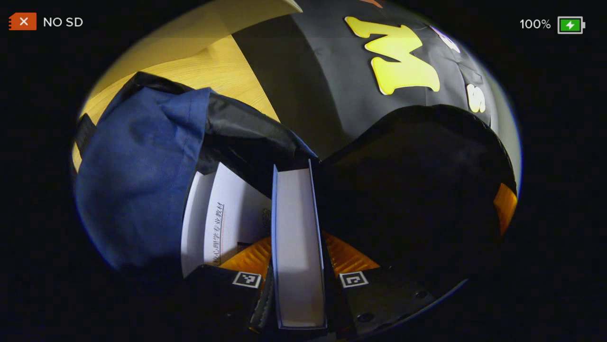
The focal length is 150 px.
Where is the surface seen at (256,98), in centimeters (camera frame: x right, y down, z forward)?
(-11.5, -21.5, 33.3)

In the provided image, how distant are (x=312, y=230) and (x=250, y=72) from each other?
440 mm

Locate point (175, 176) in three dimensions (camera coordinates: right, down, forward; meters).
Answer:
(-0.103, 0.003, 0.092)

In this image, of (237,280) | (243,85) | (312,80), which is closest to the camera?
(237,280)

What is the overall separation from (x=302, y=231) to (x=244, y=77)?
386mm

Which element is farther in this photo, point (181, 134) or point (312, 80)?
point (312, 80)

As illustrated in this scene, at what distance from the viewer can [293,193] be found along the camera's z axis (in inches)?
5.37

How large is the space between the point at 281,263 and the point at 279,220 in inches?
1.63

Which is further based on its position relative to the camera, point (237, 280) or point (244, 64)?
point (244, 64)

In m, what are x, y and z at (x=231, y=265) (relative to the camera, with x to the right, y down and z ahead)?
(-0.048, 0.072, 0.078)

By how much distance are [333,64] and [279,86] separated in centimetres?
17.7

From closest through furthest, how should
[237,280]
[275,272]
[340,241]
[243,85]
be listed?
1. [237,280]
2. [275,272]
3. [340,241]
4. [243,85]

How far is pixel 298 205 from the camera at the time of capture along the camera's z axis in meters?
0.129

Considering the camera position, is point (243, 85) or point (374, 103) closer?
point (243, 85)

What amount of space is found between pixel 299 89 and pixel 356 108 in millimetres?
193

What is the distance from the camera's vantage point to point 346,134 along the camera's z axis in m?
0.480

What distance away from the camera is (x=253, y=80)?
0.326 meters

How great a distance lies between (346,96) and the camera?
15.97 inches

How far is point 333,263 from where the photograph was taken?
0.284ft

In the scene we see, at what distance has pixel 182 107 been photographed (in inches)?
3.22

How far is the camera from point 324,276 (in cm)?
7.9

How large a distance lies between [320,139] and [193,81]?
42.1cm

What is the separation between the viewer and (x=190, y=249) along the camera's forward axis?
79 millimetres
